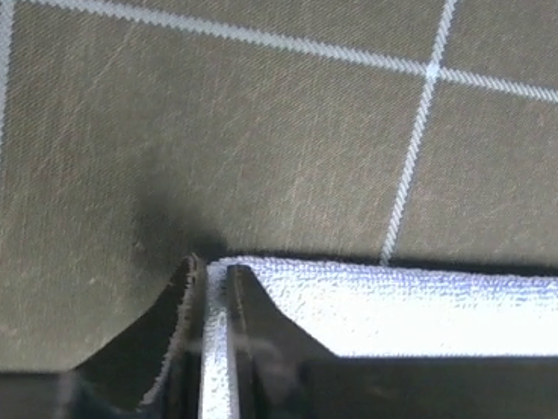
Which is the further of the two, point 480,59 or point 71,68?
point 480,59

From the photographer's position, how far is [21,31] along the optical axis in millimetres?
124

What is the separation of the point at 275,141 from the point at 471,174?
0.058 metres

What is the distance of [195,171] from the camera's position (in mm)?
145

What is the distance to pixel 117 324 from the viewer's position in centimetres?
14.9

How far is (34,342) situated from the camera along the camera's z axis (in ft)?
0.472

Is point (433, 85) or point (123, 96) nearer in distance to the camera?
point (123, 96)

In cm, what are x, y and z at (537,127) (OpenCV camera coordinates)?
(7.2, -2.3, 17.2)

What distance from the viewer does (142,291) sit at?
149 mm

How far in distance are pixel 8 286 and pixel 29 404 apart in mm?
118

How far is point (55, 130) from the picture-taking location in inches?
5.20

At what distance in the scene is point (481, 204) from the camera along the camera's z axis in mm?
173

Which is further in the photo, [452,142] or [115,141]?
[452,142]

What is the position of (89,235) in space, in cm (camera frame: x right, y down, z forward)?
(-4.6, 0.6, 14.1)

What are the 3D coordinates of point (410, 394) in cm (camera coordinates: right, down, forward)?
(0.7, 1.0, 3.4)

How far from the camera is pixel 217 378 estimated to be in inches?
6.09

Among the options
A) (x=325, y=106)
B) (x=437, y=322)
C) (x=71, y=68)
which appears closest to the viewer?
(x=71, y=68)

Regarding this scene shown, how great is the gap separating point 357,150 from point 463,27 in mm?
41

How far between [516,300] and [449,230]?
3.1 centimetres

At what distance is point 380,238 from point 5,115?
10.1 centimetres

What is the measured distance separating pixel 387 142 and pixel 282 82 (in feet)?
0.110

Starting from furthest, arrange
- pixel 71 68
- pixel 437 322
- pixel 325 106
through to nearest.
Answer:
pixel 437 322 → pixel 325 106 → pixel 71 68

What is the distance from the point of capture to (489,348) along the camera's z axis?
0.182 metres
